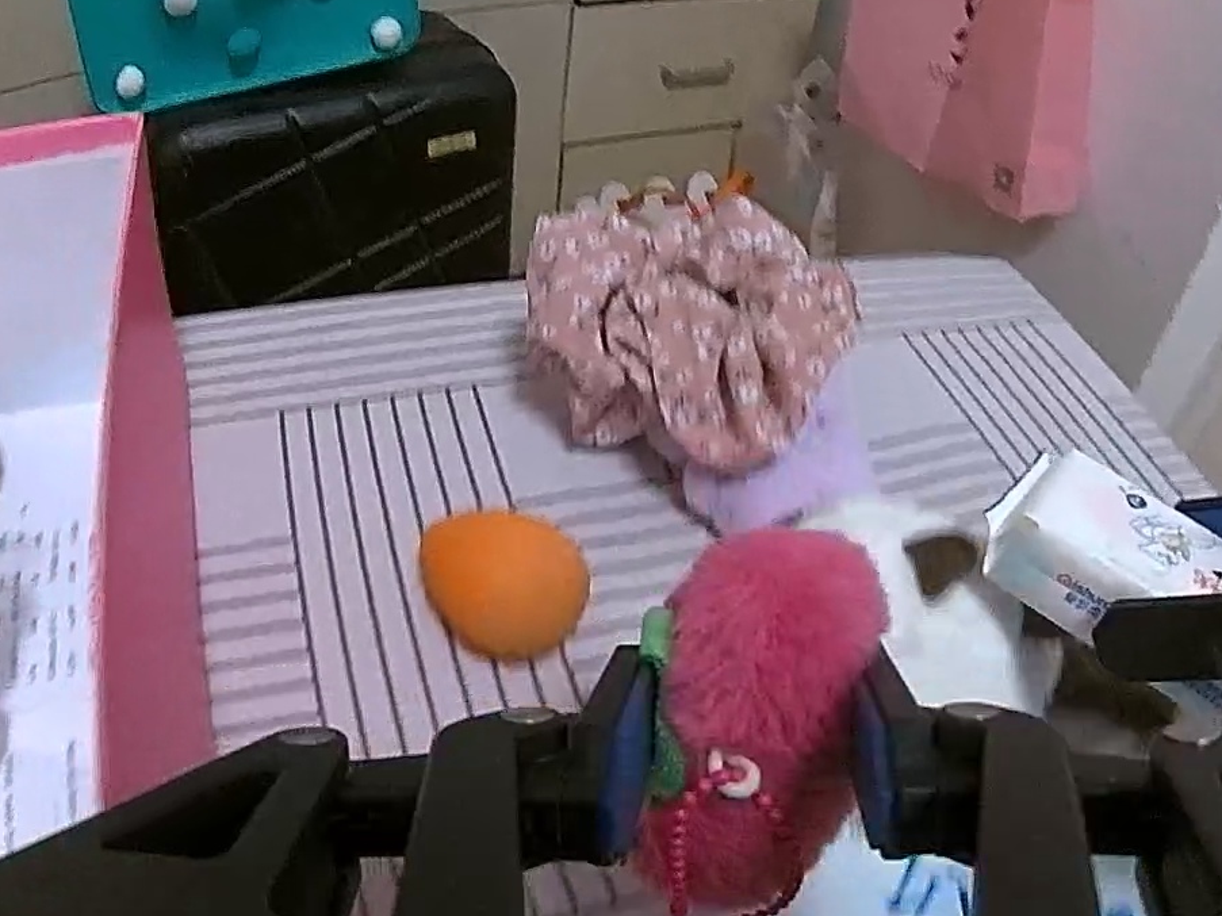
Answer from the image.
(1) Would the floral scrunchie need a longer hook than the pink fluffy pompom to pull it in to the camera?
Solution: Yes.
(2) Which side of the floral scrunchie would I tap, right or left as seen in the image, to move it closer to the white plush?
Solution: Left.
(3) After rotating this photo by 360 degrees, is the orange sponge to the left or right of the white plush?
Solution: Left.
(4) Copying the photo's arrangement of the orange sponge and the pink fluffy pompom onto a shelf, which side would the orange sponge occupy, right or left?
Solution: Left.
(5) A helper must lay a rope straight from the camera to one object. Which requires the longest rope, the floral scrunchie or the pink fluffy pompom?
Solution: The floral scrunchie.
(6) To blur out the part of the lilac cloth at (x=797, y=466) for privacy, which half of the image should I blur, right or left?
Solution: Right.
